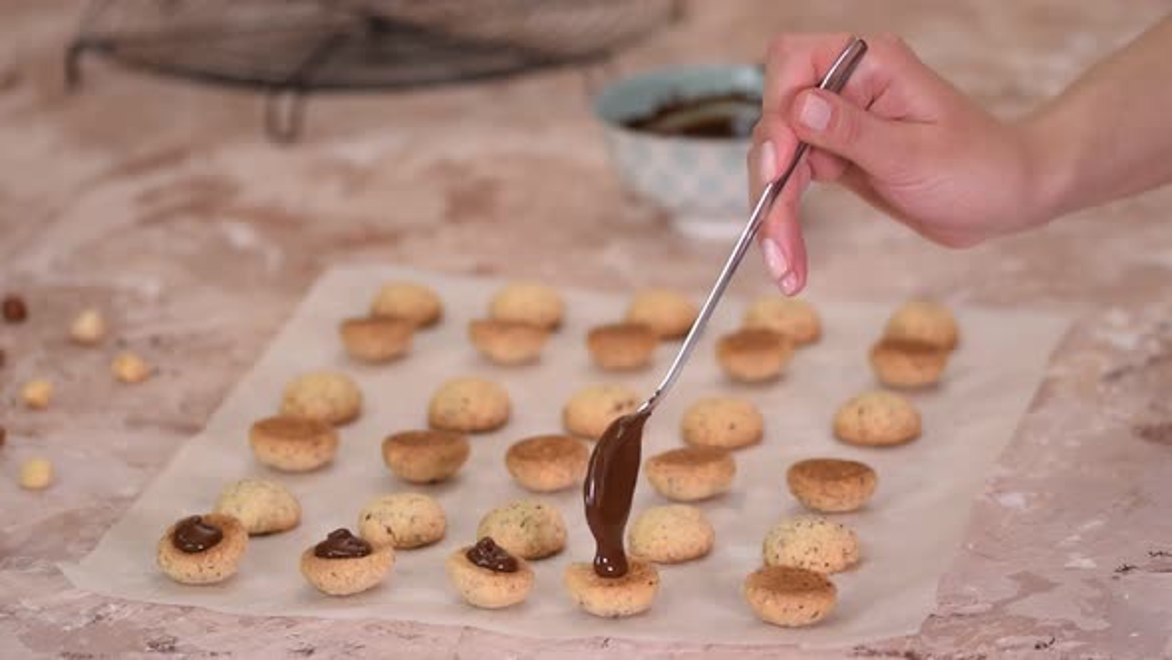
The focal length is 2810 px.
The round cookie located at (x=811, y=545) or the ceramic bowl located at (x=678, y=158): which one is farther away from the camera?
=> The ceramic bowl.
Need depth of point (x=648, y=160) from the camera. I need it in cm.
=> 119.6 centimetres.
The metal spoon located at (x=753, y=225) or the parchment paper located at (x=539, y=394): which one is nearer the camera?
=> The metal spoon.
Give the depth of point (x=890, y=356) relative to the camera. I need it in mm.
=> 1065 millimetres.
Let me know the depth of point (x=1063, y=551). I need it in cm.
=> 93.4 centimetres.
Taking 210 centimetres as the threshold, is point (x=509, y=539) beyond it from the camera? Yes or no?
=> No.
